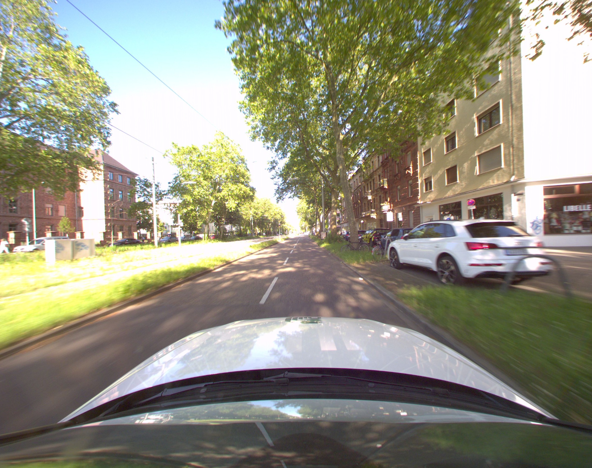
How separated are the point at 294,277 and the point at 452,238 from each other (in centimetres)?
469

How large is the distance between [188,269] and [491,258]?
8708 mm

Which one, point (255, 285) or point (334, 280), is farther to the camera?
point (334, 280)

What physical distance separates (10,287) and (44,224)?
49.3m

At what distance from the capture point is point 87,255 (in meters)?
12.5

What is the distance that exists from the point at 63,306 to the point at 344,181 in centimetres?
1274

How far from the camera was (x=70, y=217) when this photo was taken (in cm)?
4307

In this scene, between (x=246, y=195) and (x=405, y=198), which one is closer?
(x=405, y=198)

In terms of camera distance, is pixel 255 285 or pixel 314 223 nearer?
pixel 255 285

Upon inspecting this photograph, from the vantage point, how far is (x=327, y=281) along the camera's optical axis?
22.9 ft

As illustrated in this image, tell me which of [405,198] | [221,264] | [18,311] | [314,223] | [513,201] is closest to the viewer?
[18,311]

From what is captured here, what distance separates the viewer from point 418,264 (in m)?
6.53

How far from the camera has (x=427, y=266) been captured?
6.06m

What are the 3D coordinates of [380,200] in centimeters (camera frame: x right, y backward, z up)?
(1409, -3882, 556)

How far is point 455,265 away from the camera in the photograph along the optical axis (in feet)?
16.6

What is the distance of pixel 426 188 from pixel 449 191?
164 inches

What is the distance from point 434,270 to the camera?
584 cm

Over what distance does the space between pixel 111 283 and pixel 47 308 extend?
185cm

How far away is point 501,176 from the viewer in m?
14.9

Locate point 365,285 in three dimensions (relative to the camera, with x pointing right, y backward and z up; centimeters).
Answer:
(185, -624, -148)

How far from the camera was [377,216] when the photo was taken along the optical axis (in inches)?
1568

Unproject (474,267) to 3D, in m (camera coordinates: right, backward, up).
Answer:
(3.70, -4.71, -0.72)

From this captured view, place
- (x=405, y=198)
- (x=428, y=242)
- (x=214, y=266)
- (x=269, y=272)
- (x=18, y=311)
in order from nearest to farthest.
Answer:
(x=18, y=311) < (x=428, y=242) < (x=269, y=272) < (x=214, y=266) < (x=405, y=198)
